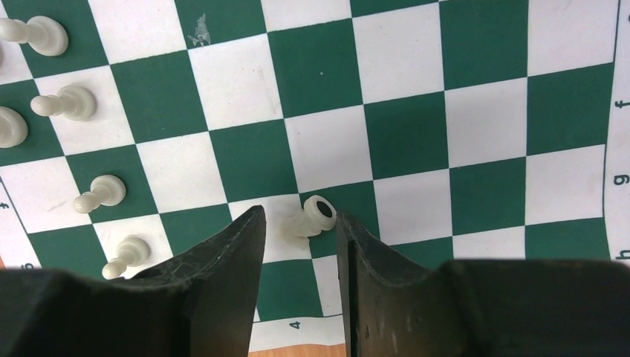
**Estimate depth: the surface at [593, 206]. No need to be exact. Say it as you would aloud.**
six inches

**Work out how far the surface at [365, 275] is from the surface at [330, 171]. No need to be exact. Say it as you would aloud.**
three inches

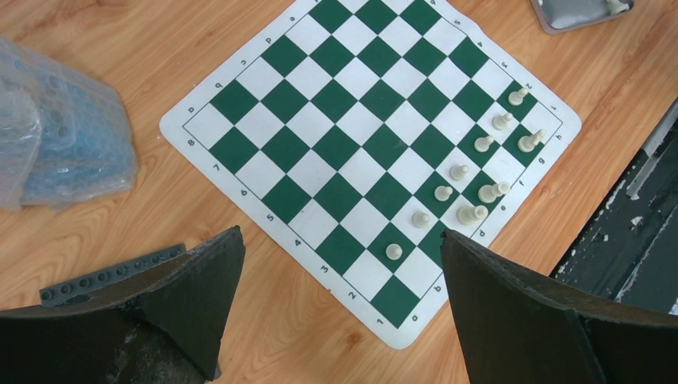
**Estimate depth: the surface at [166, 306]. No need to be exact. Say it as you would aloud.**
three inches

**Work out how far the surface at [361, 253] is from the surface at [26, 275]. No need to be exact. Say it as you would aloud.**
twelve inches

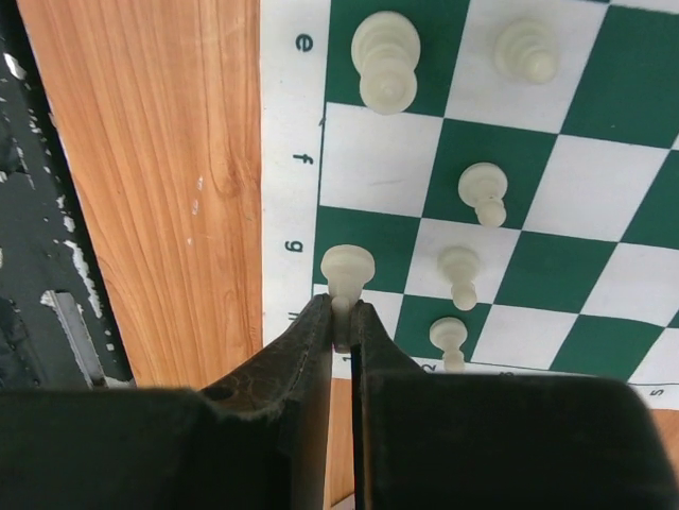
**Estimate depth: the surface at [136, 186]. No need to be exact. Say it as you would aloud.**
seven inches

**Work out how far the surface at [621, 69] is from the surface at [674, 371]. No need to be exact. Say it as you would aloud.**
six inches

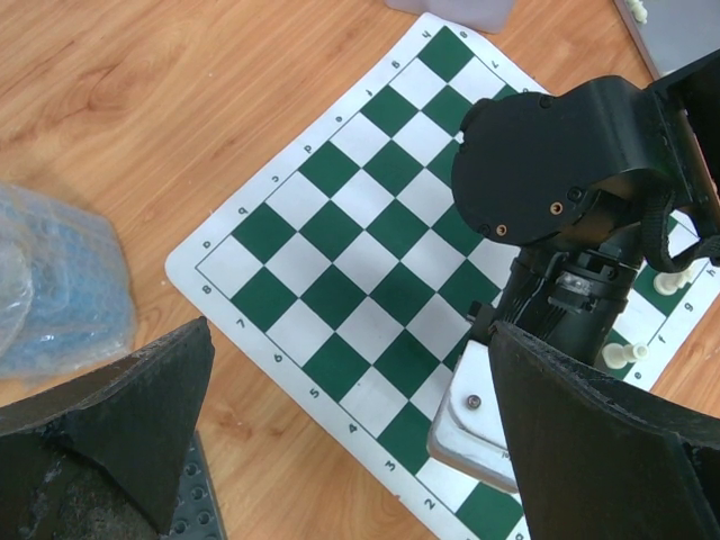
**Estimate depth: the surface at [353, 432]. No need to be exact. Say it as you would aloud.**
fourteen inches

**Work out how far the surface at [678, 462] is from the surface at [345, 491]. No need to be exact. Say it as you would aloud.**
twelve inches

